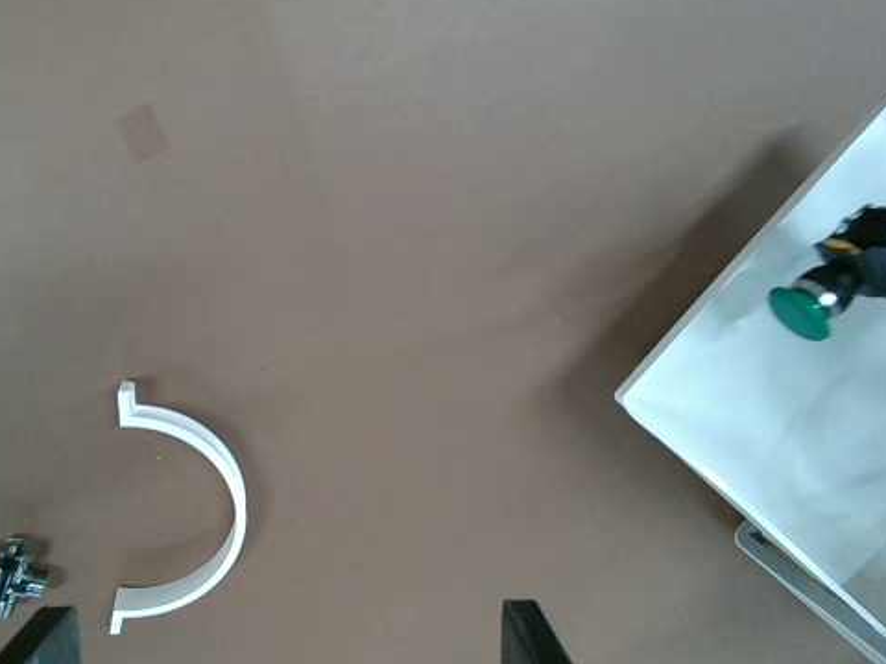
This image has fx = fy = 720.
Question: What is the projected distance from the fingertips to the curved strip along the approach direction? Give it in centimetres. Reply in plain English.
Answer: Estimated 35.5 cm.

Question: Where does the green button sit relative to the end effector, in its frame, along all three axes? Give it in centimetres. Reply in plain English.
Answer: Approximately 29.6 cm right, 5.9 cm up and 28.0 cm forward.

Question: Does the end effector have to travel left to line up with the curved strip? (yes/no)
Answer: yes

